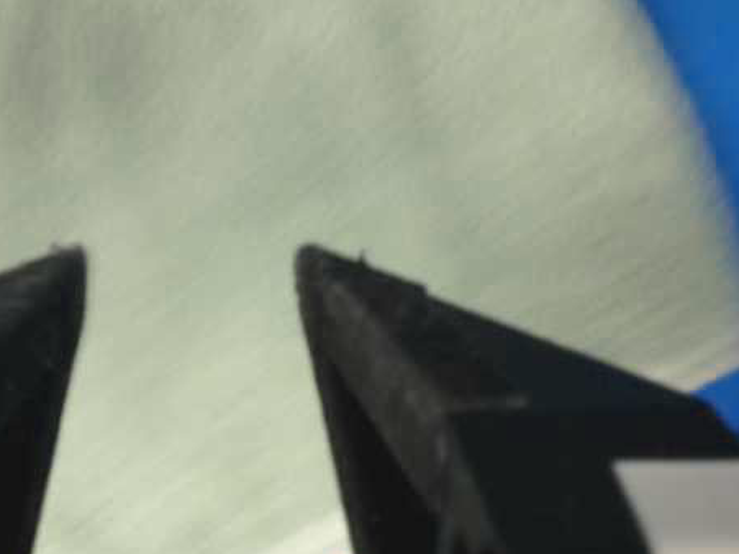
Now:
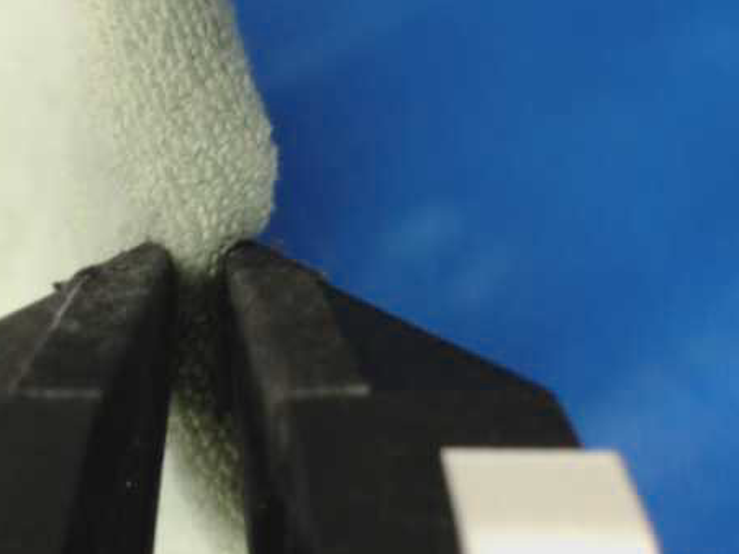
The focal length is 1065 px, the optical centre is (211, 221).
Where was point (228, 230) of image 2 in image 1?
moved
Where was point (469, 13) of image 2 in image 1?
out of view
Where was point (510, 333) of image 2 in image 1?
out of view
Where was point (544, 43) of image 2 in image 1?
out of view
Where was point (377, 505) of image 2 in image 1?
on the gripper
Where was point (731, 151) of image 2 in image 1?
out of view
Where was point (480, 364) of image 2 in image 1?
on the gripper
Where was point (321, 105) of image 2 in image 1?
out of view
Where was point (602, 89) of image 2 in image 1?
out of view
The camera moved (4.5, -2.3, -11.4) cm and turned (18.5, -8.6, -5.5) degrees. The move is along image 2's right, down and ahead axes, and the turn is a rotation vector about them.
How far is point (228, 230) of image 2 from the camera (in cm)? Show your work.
In image 1: it moved, so can't triangulate
Depth ~ 14.6 cm
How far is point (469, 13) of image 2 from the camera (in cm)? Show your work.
In image 1: out of view, so can't triangulate
Depth ~ 40.8 cm
